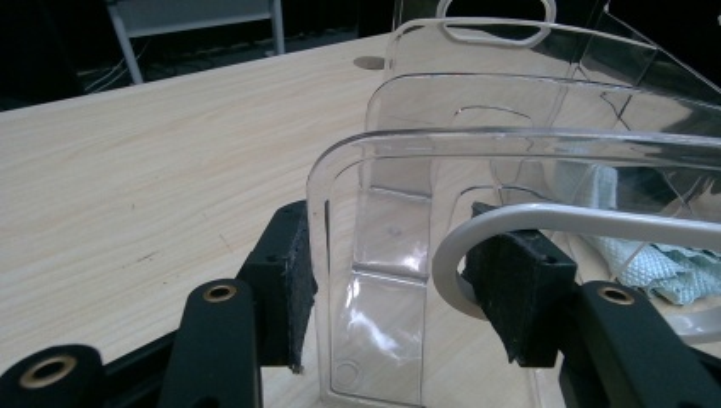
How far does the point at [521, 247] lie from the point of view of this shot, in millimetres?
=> 77 mm
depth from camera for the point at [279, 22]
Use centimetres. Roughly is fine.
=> 196 cm
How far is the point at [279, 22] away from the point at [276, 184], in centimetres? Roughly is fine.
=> 195 cm
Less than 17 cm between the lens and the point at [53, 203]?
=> no
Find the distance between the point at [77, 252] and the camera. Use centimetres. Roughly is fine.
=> 23 cm
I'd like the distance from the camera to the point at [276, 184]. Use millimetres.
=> 290 mm
